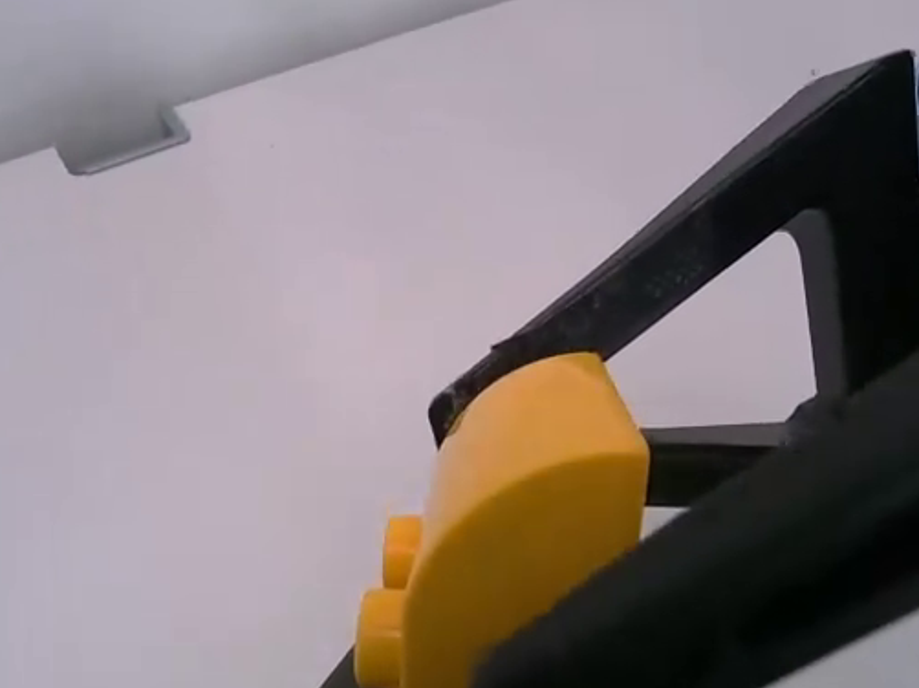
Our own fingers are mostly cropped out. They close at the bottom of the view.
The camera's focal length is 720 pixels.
Estimate the straight-line distance from the gripper tips to the yellow plastic block near <518, 520>. A rough figure will do.
Answer:
From the end effector fingertips to the yellow plastic block near <518, 520> it is 4 cm.
